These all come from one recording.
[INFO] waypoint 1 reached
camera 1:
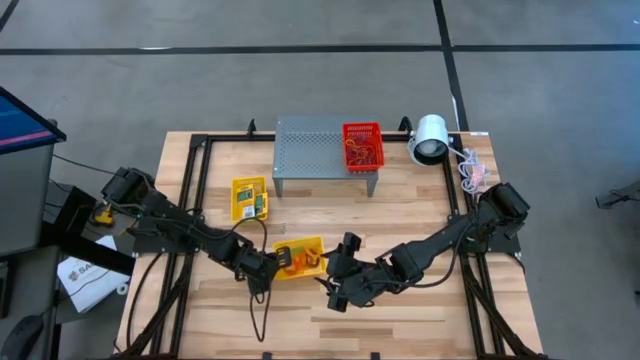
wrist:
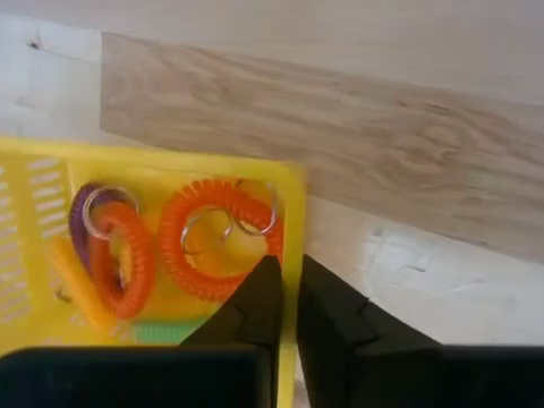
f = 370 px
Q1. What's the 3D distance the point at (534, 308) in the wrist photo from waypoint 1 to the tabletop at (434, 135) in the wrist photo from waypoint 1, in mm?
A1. Around 66mm.

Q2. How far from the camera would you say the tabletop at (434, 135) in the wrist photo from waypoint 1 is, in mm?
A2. Around 125mm.

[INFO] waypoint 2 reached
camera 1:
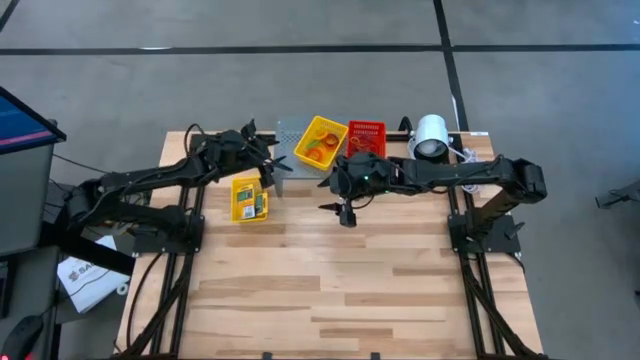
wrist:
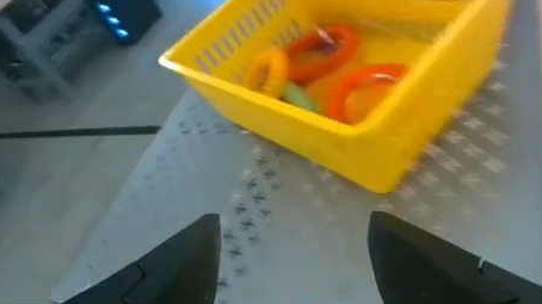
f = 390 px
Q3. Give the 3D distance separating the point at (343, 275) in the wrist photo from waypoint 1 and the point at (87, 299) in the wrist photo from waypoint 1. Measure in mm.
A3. Around 114mm.

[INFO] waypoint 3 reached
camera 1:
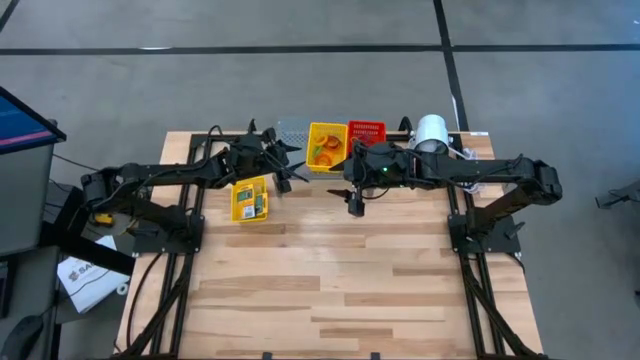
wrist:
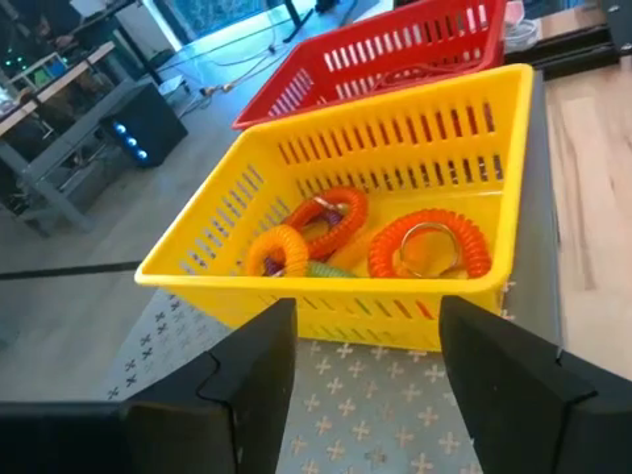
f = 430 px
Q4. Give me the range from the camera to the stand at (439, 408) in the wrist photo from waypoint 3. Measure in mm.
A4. Around 143mm.

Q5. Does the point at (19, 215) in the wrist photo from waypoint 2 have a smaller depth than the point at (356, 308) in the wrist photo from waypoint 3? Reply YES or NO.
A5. NO.

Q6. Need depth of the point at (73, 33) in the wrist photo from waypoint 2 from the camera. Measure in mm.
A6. Around 3522mm.

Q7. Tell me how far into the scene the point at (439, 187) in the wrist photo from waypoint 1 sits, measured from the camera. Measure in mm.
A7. Around 128mm.

